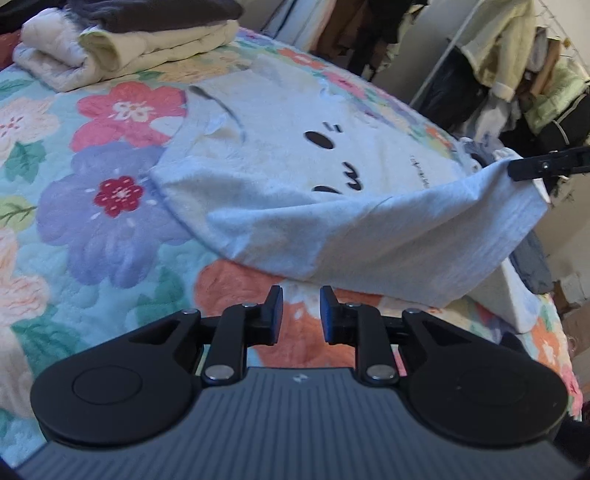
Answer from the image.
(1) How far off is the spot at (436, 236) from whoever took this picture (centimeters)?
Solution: Estimated at 20.8 cm.
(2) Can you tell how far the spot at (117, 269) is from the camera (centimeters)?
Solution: The spot at (117, 269) sits about 17.2 cm away.
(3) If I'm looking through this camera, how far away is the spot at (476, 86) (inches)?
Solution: Close to 43.6 in.
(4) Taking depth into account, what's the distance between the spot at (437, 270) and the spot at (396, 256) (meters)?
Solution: It comes to 0.048 m.
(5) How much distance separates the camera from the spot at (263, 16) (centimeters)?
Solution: Roughly 124.3 cm.
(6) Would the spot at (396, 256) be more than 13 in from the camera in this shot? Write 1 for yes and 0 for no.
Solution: 0
